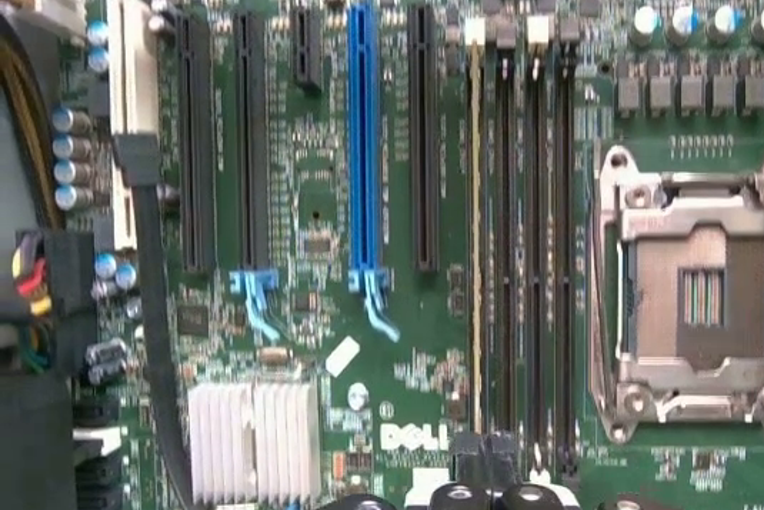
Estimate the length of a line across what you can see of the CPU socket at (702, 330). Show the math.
Physical span: about 8.4 cm
Opposite edges: (701, 175), (703, 421)
Apparent span = sqrt((703 - 701)^2 + (421 - 175)^2) = 246 px
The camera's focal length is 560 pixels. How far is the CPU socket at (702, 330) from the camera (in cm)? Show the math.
Depth = focal length * physical span / apparent span = 560 * 8.4 / 246 = 19.1 cm
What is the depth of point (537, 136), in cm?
19.5
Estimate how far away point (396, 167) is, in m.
0.200
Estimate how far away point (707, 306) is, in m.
0.193
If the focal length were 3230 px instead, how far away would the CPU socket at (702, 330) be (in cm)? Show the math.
Depth = focal length * physical span / apparent span = 3230 * 8.4 / 246 = 110.3 cm
